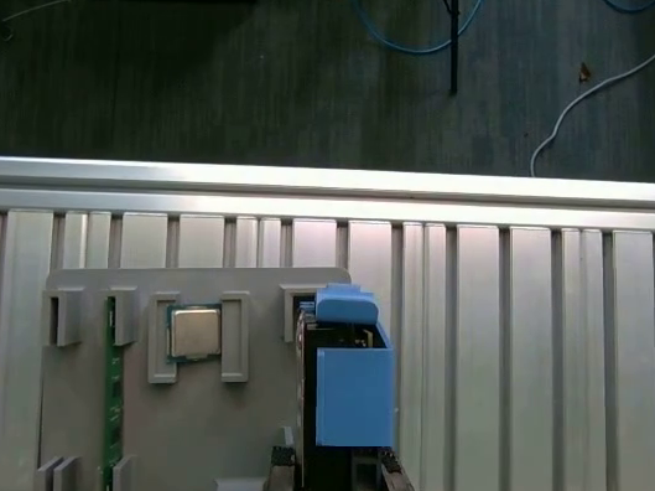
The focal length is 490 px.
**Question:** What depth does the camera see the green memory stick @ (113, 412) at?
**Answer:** about 30.1 centimeters

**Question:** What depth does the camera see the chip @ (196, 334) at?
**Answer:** about 31.7 centimeters

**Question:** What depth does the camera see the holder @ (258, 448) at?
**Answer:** about 32.4 centimeters

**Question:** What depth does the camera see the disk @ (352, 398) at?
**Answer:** about 12.6 centimeters

